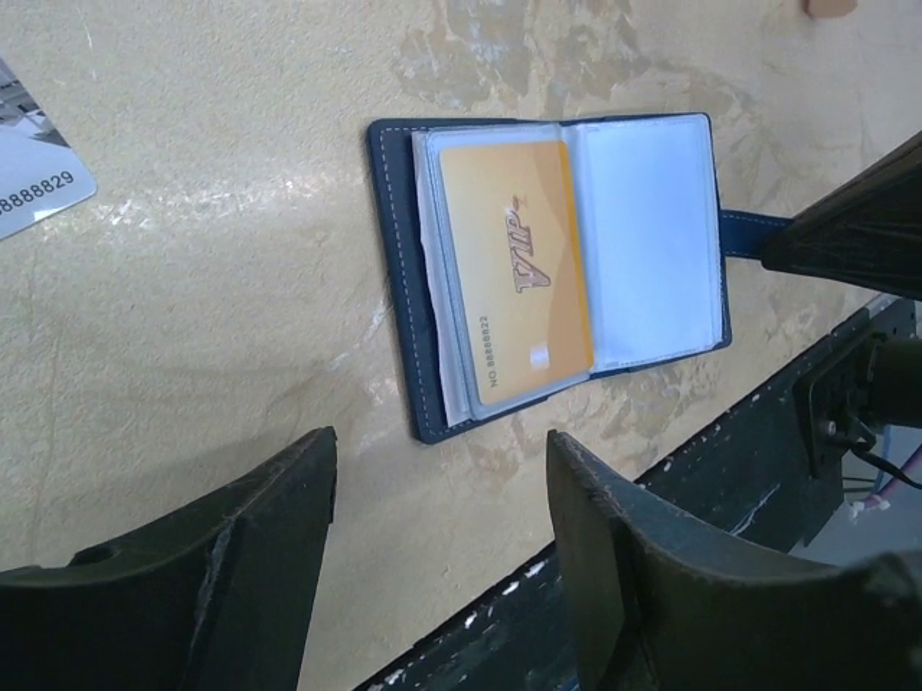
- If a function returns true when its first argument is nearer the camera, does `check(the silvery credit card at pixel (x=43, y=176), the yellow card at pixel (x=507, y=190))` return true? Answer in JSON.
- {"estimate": "yes"}
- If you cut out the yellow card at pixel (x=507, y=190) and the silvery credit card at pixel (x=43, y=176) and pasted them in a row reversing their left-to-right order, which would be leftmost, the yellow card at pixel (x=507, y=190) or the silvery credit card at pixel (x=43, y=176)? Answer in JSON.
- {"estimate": "the yellow card"}
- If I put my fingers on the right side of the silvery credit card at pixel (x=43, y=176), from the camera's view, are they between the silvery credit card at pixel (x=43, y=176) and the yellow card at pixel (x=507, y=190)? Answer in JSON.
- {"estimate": "yes"}
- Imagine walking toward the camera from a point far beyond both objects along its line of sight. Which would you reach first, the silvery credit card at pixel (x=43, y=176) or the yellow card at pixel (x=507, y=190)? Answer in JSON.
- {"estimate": "the yellow card"}
